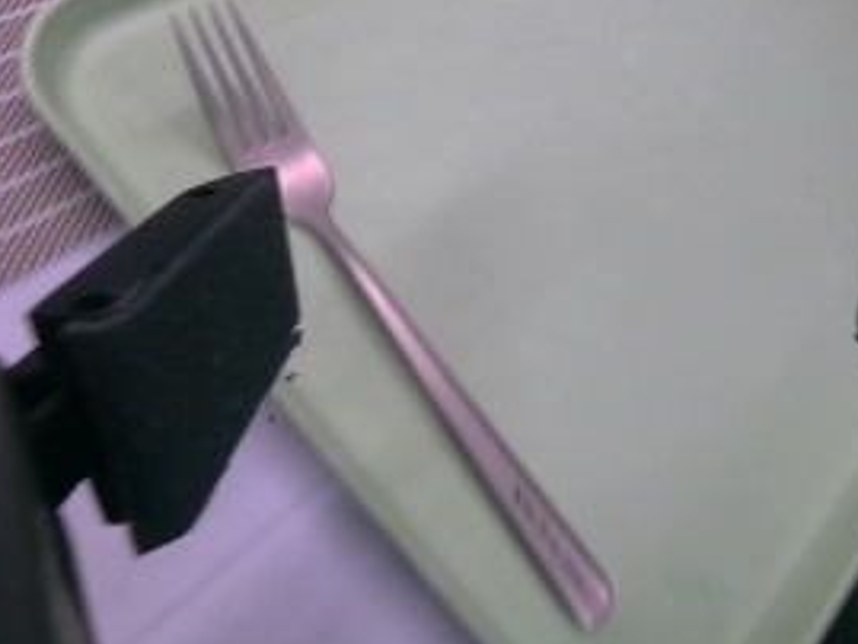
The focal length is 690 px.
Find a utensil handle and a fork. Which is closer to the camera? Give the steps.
Utensil handle: at (572, 572), depth ≈ 17.2 cm
Fork: at (253, 119), depth ≈ 20.3 cm
Comparison: 17.2 < 20.3
Closer: utensil handle
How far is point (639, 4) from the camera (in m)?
0.272
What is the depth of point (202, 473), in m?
0.079
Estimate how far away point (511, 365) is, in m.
0.192
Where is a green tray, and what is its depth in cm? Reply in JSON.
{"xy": [620, 81], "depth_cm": 25.1}
